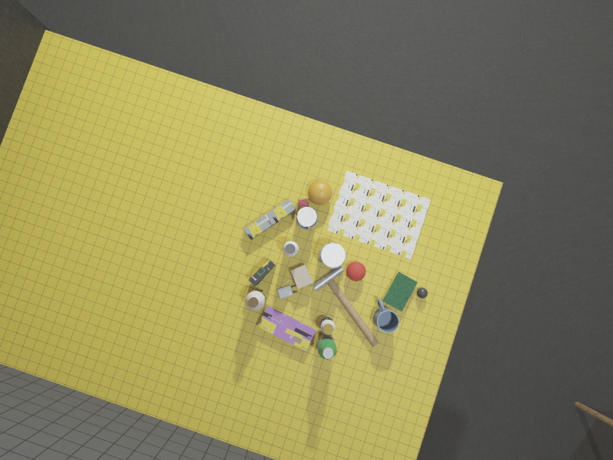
- does the sponge at (399,290) sit further than 10 ft away from the lens
- No.
- What depth would a depth sensor at the camera report for point (555,228) (feet)? Round it. Reply in plain English.
- It's roughly 8 ft from the lens.
- Which is further off, point (466,326) or the box at (262,273)? Reply in plain English.
- Point (466,326) sits farther back.
- In three-dimensional space, how far apart are the jar at (332,255) and point (555,228) (feet)? Round it. Reply in plain English.
- I get 5 ft.
- What depth does the camera see the bottle at (326,346) at (feet)? Round it. Reply in plain English.
- Its depth is about 4 ft.
